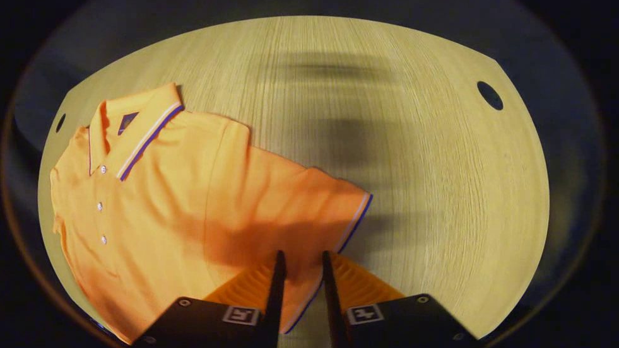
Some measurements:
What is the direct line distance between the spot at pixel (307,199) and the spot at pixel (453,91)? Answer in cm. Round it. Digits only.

22

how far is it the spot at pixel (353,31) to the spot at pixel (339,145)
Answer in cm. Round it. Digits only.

19

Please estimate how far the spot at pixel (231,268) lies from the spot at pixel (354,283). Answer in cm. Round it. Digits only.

9

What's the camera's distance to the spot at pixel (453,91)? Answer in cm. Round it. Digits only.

18

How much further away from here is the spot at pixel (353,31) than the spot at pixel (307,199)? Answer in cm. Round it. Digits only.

5

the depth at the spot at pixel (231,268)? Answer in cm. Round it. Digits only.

13

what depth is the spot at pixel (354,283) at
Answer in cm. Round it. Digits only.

10

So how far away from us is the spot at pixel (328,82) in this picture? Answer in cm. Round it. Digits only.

17

